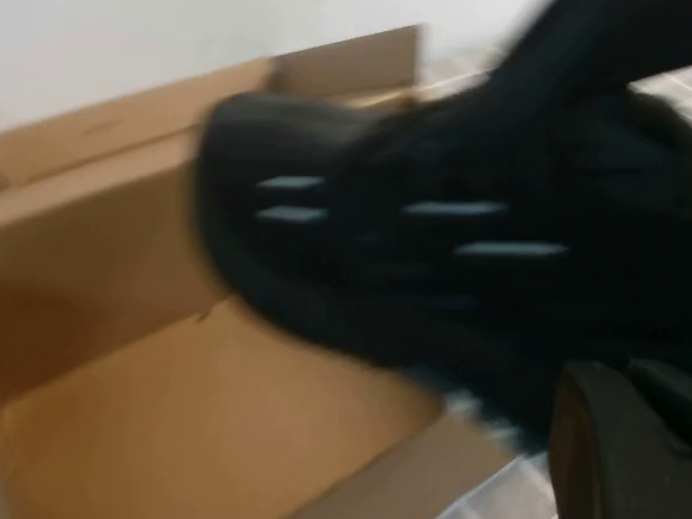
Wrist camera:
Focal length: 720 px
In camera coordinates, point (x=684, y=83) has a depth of 80.3 cm.
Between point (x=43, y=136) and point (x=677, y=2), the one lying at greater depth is point (x=43, y=136).
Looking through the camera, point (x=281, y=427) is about 44.4 cm away.
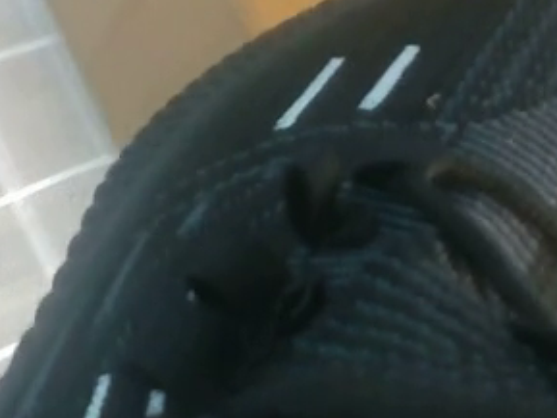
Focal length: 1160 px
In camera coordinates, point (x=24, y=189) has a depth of 40.8 cm.
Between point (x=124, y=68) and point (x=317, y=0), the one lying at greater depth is point (x=317, y=0).
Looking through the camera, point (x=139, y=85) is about 38.3 cm away.
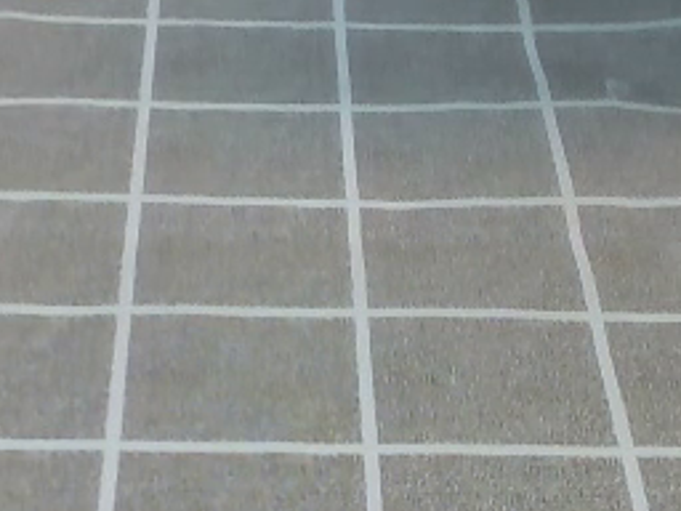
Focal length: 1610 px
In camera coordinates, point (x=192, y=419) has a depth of 30.5 cm.
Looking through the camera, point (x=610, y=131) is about 39.0 cm away.
